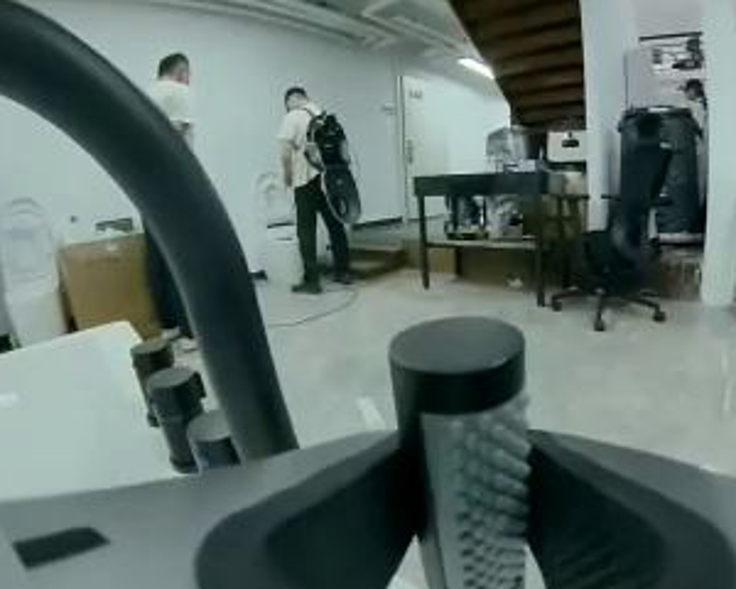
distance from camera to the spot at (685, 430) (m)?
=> ~0.925 meters.
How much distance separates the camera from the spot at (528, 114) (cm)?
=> ~416.6 centimeters.
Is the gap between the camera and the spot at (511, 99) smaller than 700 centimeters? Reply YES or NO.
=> YES.
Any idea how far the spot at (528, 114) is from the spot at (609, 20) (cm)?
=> ~180.3 centimeters.
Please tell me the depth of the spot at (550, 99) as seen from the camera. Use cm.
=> ~379.7 centimeters.
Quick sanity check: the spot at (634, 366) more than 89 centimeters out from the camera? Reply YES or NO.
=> YES.
